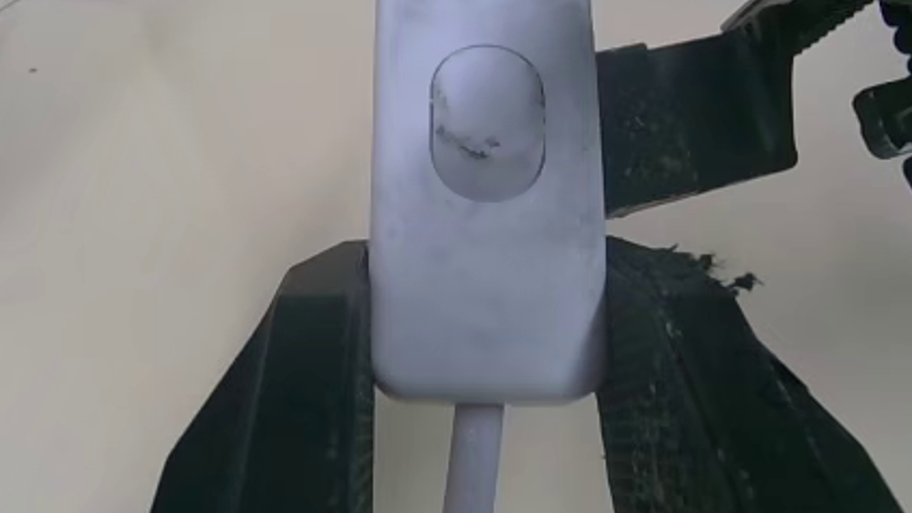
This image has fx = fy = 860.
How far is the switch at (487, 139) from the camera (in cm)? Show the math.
True size ≈ 1.7 cm
Endpoints: (487, 46), (487, 201)
Apparent size = 201 - 46 = 155 px
Depth = focal length * true size / apparent size = 860 * 1.7 / 155 = 9.4 cm
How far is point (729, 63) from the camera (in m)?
0.13
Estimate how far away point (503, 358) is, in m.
0.09
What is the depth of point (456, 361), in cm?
8.6
